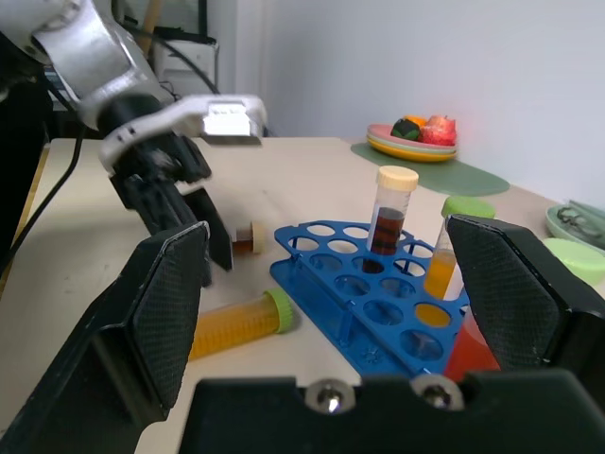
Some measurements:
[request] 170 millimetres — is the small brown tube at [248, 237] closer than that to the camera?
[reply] no
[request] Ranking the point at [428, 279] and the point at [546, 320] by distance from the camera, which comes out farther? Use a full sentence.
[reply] Given the point at [428, 279] and the point at [546, 320], the farther one from the lens is the point at [428, 279].
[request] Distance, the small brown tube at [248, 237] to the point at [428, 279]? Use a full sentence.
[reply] A straight line from the small brown tube at [248, 237] to the point at [428, 279] would be 178 millimetres long.
